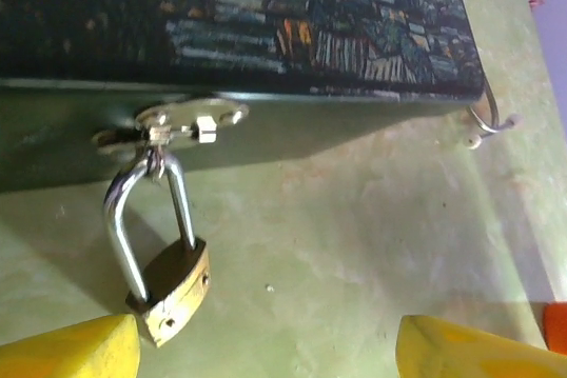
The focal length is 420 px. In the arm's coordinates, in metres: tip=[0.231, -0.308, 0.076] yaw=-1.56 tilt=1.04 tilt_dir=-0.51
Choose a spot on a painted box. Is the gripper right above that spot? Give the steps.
Painted box: pixel (241, 13)
Going straight down, the gripper lands at: (178, 311)
Gap right in the image ≈ -0.027 m, after correcting for the viewing angle (in raw pixels, the point is right of the landing spot)
Gap up in the image ≈ 0.053 m
Image right, in the arm's axes = (cos(yaw), sin(yaw)) = (cos(-1.56), sin(-1.56)) = (0.011, -1.000)
Image up, in the arm's axes = (-sin(yaw), cos(yaw)) = (1.000, 0.011)
Move = gap right × image right + gap up × image up = -0.027 × (0.011, -1.000) + 0.053 × (1.000, 0.011) = (0.053, 0.028) m
New position = tip + move = (0.231, -0.308) + (0.053, 0.028) = (0.284, -0.280) m
Distance to move = √(0.053² + 0.028²) = 0.060 m
Lined up (within 0.02 m)? 0.060 ≥ 0.02, so no
